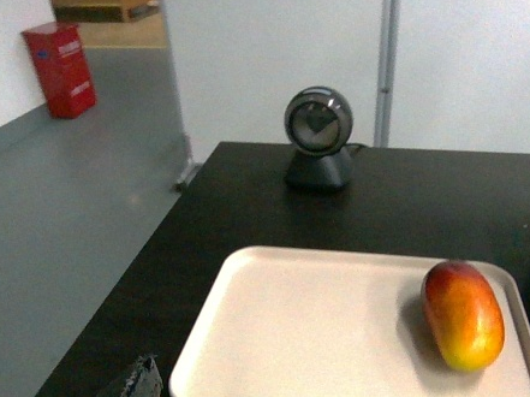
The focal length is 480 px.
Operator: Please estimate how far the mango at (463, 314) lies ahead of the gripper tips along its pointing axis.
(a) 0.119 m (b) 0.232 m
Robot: b
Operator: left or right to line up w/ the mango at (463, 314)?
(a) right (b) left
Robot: a
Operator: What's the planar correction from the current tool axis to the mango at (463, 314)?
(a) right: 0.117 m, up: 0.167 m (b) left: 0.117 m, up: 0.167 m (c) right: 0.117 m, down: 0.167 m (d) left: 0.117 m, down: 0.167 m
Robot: c
